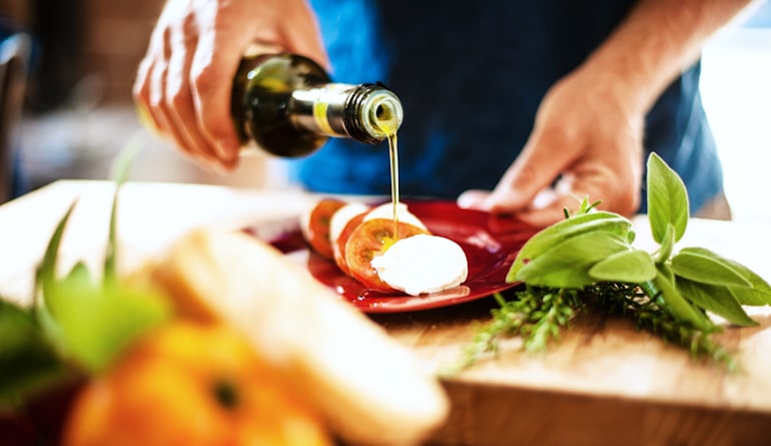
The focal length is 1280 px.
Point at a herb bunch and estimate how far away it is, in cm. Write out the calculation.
Position in the image: (624, 280)
Edge pixels: (498, 295), (756, 274)
Apparent size = sqrt((756 - 498)**2 + (295 - 274)**2) = 259 px
True size ~ 17.0 cm
Depth = focal length * true size / apparent size = 1280 * 17.0 / 259 = 84.0 cm
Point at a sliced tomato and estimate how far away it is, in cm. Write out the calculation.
Position in the image: (373, 247)
Edge pixels: (352, 276), (399, 221)
Apparent size = sqrt((399 - 352)**2 + (276 - 221)**2) = 72 px
True size ~ 5.3 cm
Depth = focal length * true size / apparent size = 1280 * 5.3 / 72 = 94.2 cm
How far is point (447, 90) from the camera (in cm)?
137.1
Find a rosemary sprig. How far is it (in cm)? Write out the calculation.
Position in the image: (659, 321)
Edge pixels: (595, 287), (737, 365)
Apparent size = sqrt((737 - 595)**2 + (365 - 287)**2) = 162 px
True size ~ 10.7 cm
Depth = focal length * true size / apparent size = 1280 * 10.7 / 162 = 84.5 cm
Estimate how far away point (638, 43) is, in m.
1.236
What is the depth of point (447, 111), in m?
1.373
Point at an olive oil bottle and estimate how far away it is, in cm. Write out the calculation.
Position in the image: (305, 106)
Edge pixels: (233, 98), (402, 118)
Apparent size = sqrt((402 - 233)**2 + (118 - 98)**2) = 170 px
True size ~ 14.3 cm
Depth = focal length * true size / apparent size = 1280 * 14.3 / 170 = 107.7 cm
